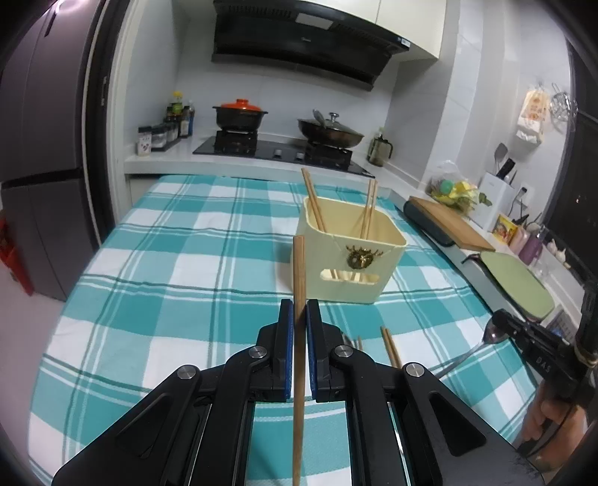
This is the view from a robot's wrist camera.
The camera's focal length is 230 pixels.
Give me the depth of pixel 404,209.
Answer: 74.4 cm
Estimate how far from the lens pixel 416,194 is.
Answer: 87.7 cm
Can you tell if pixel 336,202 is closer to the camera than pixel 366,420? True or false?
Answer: False
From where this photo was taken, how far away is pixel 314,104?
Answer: 110.5 cm
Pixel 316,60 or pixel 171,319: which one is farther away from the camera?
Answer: Pixel 316,60
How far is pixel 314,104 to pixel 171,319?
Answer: 125.3 cm
